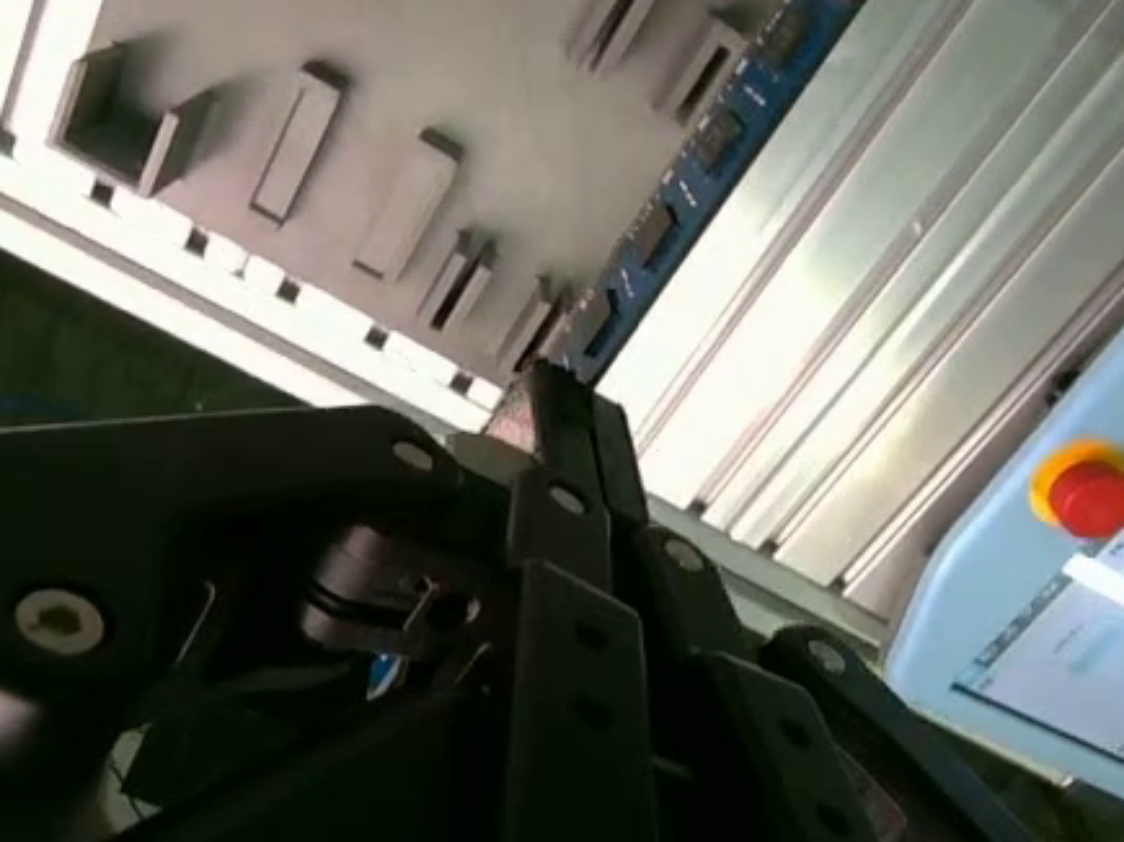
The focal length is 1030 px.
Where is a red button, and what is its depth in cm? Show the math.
Location: (1094, 497)
Endpoints: (1065, 528), (1122, 471)
Size in pixels = √((1122 - 1065)² + (528 - 471)²) = 81 px
Actual size ≈ 2.8 cm
Depth = focal length × actual size / size in pixels = 1030 × 2.8 / 81 = 35.6 cm
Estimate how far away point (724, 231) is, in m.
0.392
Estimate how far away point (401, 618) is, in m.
0.114
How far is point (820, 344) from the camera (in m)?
0.413
